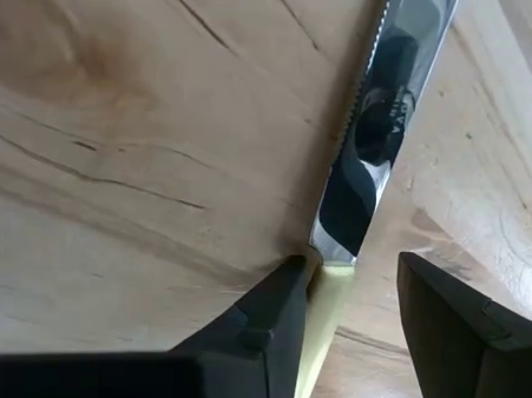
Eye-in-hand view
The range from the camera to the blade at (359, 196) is 3 in.
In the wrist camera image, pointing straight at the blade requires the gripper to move up.
